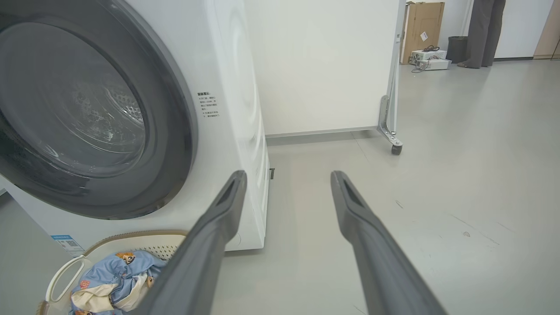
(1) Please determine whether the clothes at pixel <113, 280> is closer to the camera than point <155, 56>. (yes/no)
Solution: No
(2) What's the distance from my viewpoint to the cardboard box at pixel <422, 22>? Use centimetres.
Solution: 228.5 cm
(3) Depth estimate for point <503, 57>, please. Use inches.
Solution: 81.9 in
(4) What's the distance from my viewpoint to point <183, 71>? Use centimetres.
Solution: 34.6 cm
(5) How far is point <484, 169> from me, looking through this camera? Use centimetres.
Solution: 80.5 cm
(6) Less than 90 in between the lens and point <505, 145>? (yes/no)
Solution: Yes
